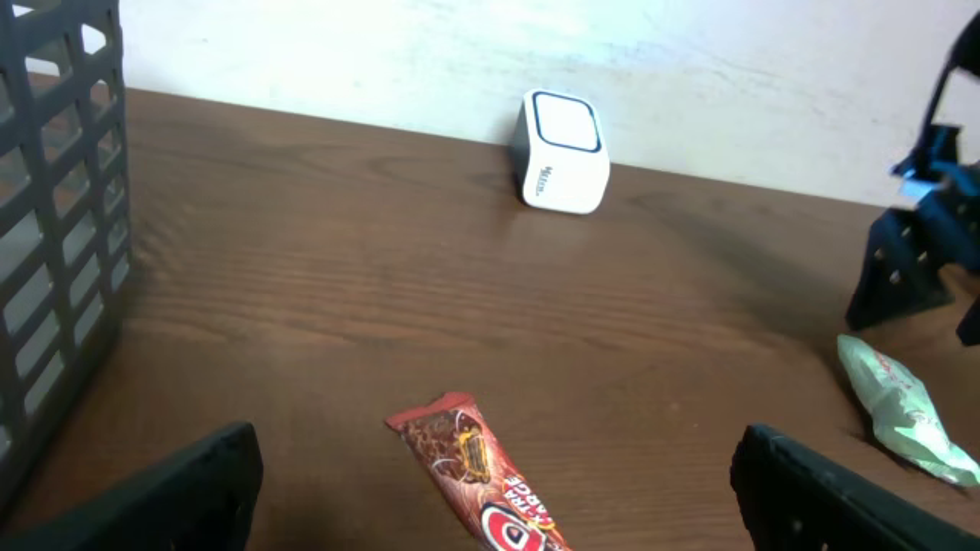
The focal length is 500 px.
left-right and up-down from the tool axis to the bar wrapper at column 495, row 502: right 0 centimeters and down 14 centimeters
